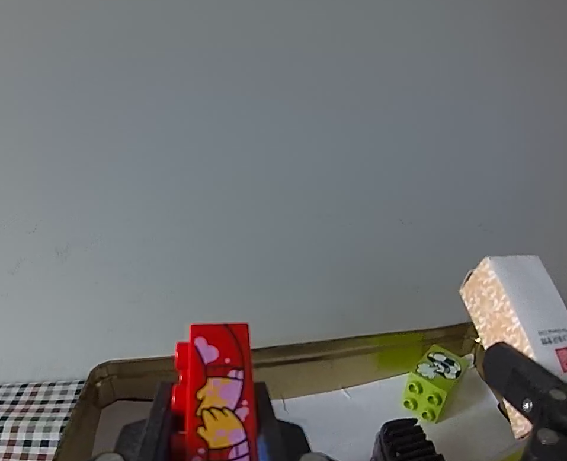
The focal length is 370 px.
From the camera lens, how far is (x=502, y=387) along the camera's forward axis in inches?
4.06

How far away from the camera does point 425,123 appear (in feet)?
0.869

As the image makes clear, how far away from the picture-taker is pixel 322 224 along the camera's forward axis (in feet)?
0.831

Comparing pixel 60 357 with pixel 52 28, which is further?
pixel 60 357

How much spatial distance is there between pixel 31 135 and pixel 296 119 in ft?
0.556

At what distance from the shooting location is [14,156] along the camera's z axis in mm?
181

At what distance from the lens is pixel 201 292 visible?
0.236 meters

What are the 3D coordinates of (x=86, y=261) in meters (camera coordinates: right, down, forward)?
(-0.125, 0.017, 0.209)

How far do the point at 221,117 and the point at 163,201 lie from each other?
0.064m

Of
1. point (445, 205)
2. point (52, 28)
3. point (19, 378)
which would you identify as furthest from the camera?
point (445, 205)

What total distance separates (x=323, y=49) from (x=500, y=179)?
20.3 cm

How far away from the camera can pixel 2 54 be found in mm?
164

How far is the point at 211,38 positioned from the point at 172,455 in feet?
0.734

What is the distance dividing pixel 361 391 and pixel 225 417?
0.460 feet

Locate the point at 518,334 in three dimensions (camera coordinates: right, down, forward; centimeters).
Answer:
(8.7, 3.1, 10.7)

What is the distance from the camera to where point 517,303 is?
0.376ft

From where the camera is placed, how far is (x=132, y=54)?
0.194 meters

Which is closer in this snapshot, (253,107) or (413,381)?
(413,381)

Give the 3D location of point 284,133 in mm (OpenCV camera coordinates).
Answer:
(2, -63, 233)

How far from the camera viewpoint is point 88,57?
18.5cm

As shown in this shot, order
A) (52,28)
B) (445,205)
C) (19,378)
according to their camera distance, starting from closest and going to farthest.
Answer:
1. (52,28)
2. (19,378)
3. (445,205)

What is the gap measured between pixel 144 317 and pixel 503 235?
334 mm
